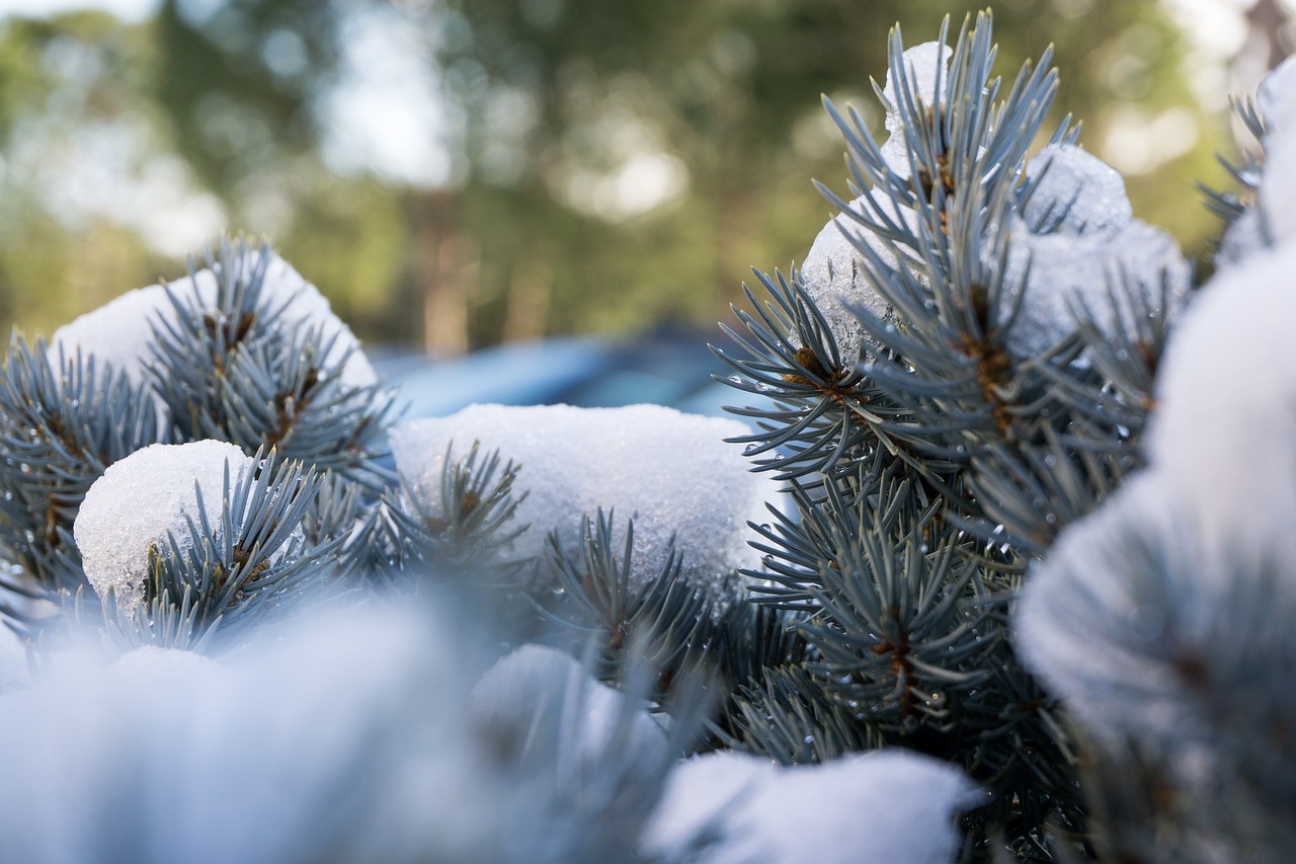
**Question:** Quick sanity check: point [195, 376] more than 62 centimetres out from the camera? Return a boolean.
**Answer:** false

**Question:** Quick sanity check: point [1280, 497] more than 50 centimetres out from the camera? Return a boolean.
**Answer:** false

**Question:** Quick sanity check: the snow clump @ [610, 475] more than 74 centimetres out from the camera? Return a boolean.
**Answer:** false

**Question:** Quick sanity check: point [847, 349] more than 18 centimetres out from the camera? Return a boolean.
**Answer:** true

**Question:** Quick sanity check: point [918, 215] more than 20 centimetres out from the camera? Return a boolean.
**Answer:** true

